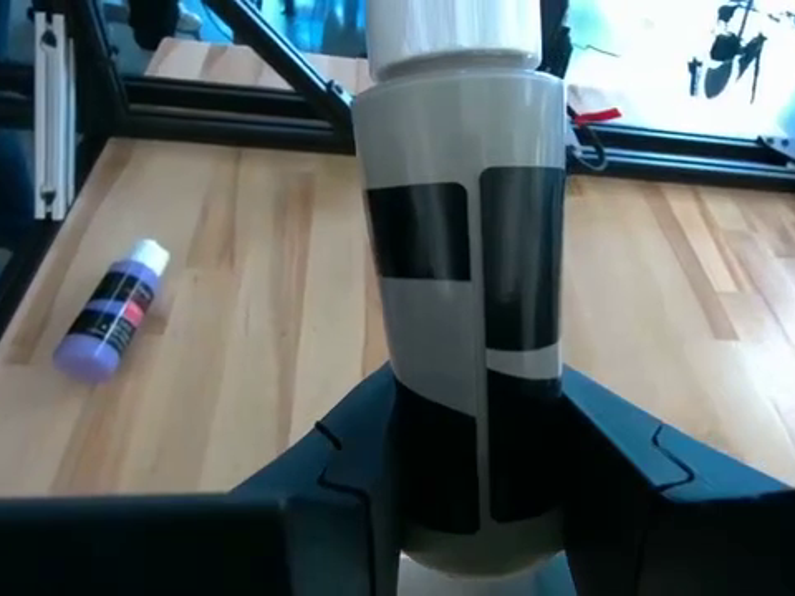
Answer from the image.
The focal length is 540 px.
What's the grasp width for the paint bottle at (88, 356) (inches)? 1.3 in, roughly.
Between the paint bottle at (88, 356) and the cap at (149, 254), which is at greater depth? The cap, by depth.
Estimate the physical length of the paint bottle at (88, 356) from the picture. I need it in inches. 4.0 in or so.
Between the cap at (149, 254) and the paint bottle at (88, 356), what's the distance (inches)? approx 3.4 in
